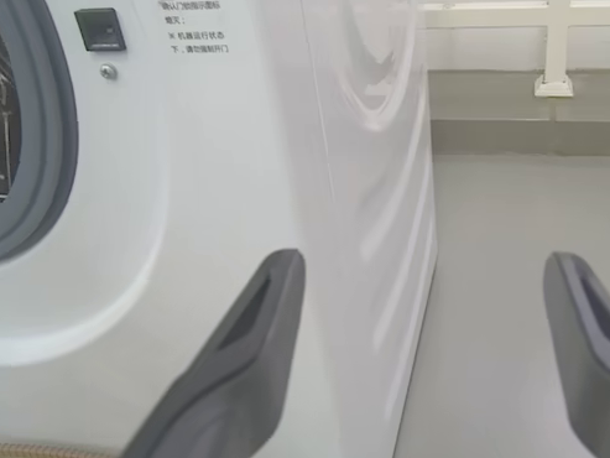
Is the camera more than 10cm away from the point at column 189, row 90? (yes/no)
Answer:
Yes.
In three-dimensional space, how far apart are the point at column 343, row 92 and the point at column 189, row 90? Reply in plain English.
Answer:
roughly 12.4cm
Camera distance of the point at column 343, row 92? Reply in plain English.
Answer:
Approximately 40.7cm.
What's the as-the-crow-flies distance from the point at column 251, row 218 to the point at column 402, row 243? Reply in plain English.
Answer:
Just about 29.0cm.
